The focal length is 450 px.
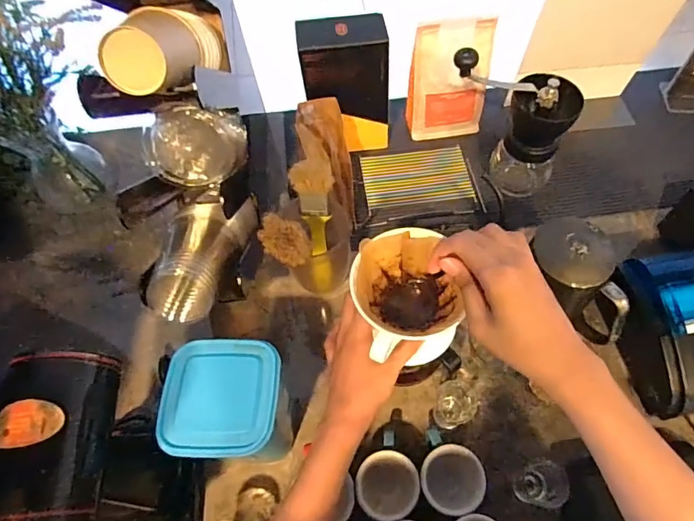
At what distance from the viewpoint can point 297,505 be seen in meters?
0.37

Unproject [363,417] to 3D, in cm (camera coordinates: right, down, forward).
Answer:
(1.6, 14.4, 41.0)

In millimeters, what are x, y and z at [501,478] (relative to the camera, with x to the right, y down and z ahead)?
(174, 244, 486)

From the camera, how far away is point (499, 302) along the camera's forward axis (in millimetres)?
323

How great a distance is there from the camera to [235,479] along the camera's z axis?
1.655 feet

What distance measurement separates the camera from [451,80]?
25.47 inches

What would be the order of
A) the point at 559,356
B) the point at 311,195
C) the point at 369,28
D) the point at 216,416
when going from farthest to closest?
the point at 369,28 > the point at 311,195 > the point at 216,416 > the point at 559,356

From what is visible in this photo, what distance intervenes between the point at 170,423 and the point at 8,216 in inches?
17.35

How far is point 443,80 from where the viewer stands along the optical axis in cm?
64.4

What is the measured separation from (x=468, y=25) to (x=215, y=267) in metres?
0.46

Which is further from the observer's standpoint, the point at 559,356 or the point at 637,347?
the point at 637,347

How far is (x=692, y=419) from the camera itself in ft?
1.61

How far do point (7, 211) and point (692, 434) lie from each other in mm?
904

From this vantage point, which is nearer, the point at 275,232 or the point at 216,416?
the point at 216,416

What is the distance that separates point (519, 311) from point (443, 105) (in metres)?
0.45

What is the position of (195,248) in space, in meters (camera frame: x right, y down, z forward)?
(-0.155, -0.013, 0.480)

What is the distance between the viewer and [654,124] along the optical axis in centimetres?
73.9

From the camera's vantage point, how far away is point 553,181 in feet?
2.09

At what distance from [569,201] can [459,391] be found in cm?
32.3

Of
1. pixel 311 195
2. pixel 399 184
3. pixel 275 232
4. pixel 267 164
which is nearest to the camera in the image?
pixel 275 232

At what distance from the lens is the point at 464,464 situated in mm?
442

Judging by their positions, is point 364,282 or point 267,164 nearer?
point 364,282

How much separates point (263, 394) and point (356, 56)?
438mm
